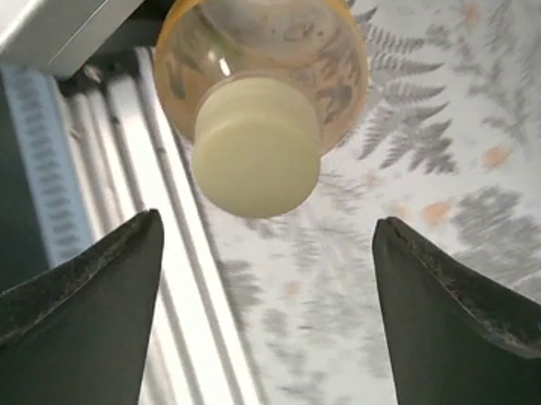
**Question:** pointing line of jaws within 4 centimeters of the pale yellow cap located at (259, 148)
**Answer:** yes

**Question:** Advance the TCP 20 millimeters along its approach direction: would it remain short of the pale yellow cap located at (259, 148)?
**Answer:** no

